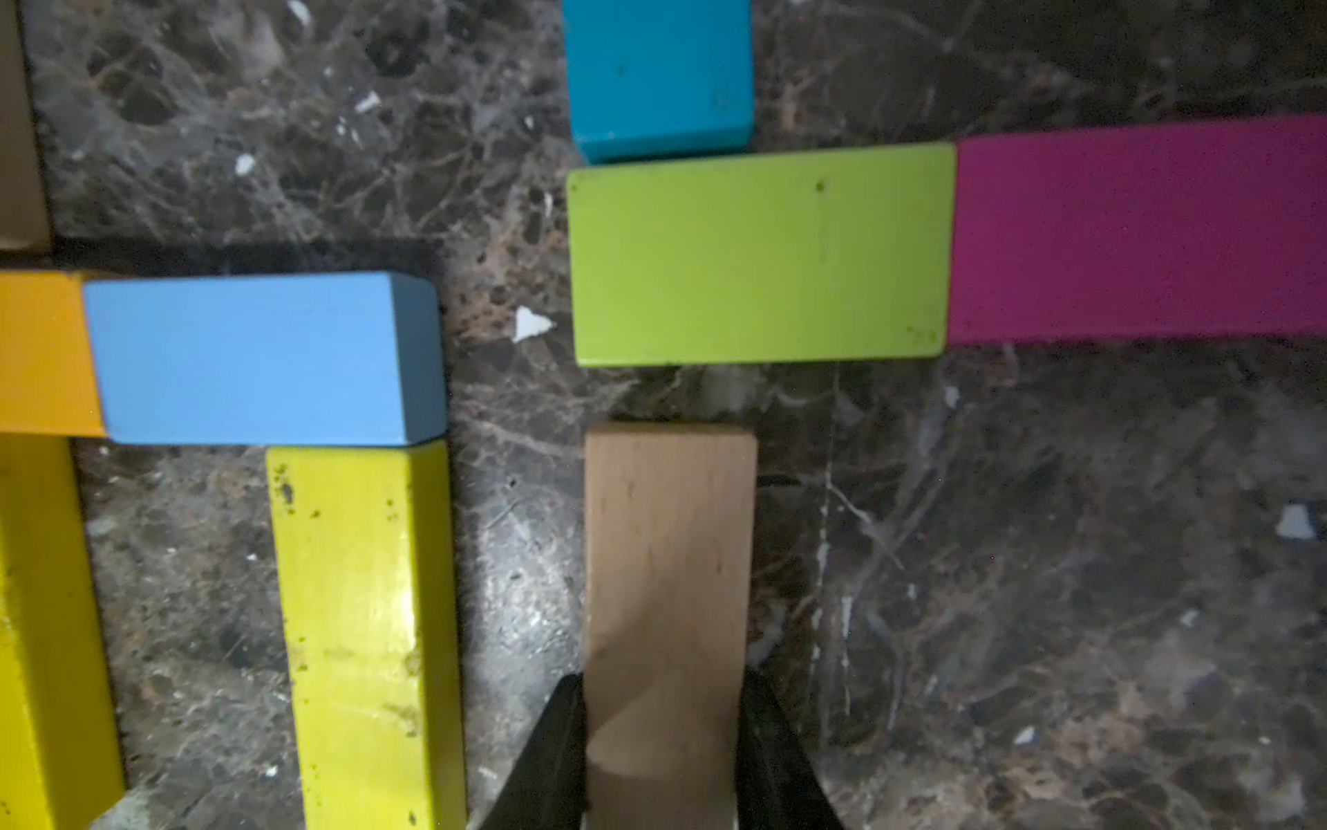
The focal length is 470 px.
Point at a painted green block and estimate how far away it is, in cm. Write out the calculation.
Location: (744, 257)
Endpoints: (571, 265), (950, 249)
Span in pixels = √((950 − 571)² + (265 − 249)²) = 379 px
True span ≈ 6.0 cm
Distance from the camera = focal length × true span / span in pixels = 470 × 6.0 / 379 = 7.4 cm
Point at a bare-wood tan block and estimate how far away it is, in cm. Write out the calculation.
Location: (670, 479)
Endpoints: (587, 626), (745, 627)
Span in pixels = √((745 − 587)² + (627 − 626)²) = 158 px
True span ≈ 2.8 cm
Distance from the camera = focal length × true span / span in pixels = 470 × 2.8 / 158 = 8.3 cm
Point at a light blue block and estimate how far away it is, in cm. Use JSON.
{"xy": [306, 358], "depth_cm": 8.4}
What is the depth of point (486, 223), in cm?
9.2
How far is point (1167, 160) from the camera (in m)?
0.069
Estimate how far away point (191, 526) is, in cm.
10.7
